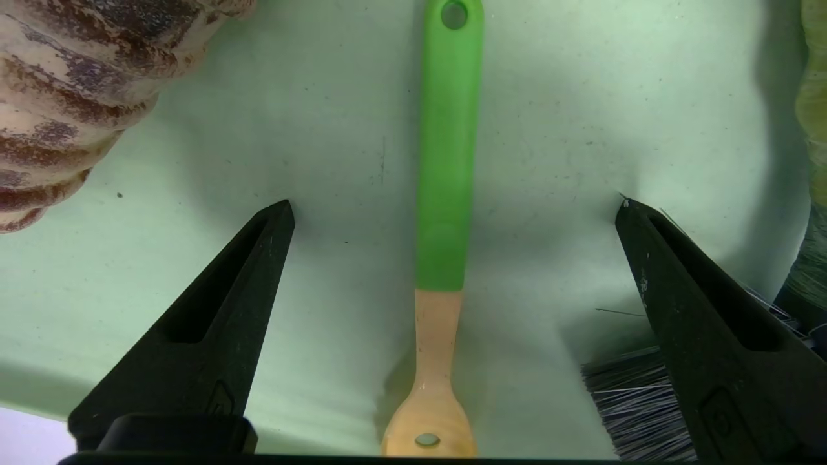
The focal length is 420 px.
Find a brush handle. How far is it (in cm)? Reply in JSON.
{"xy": [452, 47], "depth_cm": 9.5}
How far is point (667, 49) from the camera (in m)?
0.104
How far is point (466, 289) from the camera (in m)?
0.135
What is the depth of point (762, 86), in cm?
10.7
